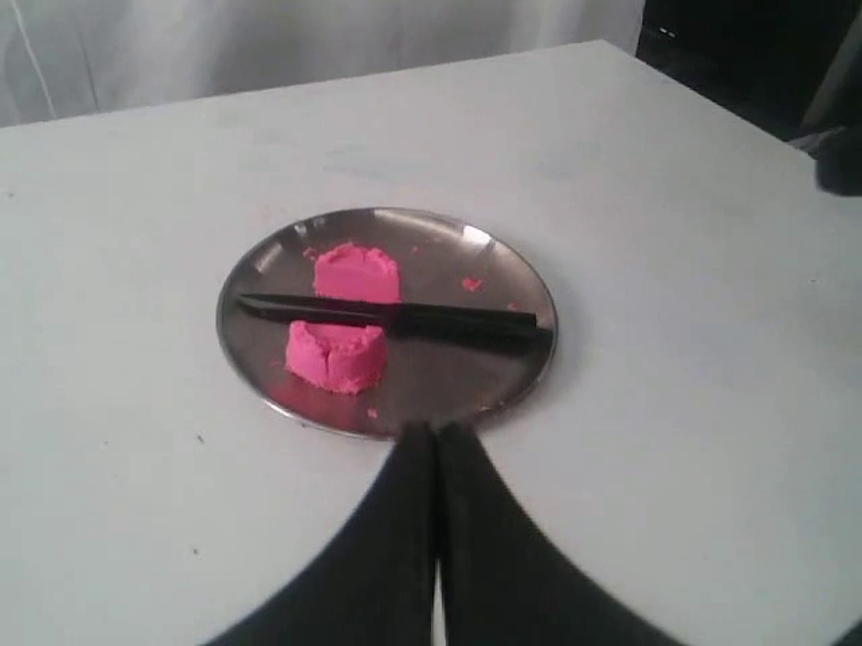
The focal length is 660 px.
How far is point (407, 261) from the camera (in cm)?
58.1
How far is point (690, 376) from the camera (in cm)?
51.3
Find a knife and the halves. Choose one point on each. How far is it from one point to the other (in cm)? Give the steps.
Knife: pixel (404, 315), depth: about 51.0 cm
Halves: pixel (338, 357), depth: about 44.7 cm
Difference in the image plane: about 5.0 cm
Depth difference = 51.0 - 44.7 = 6.3 cm
Distance = sqrt(difference in the image plane^2 + depth difference^2) = sqrt(5.0^2 + 6.3^2) = 8.0 cm
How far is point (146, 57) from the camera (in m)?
0.749
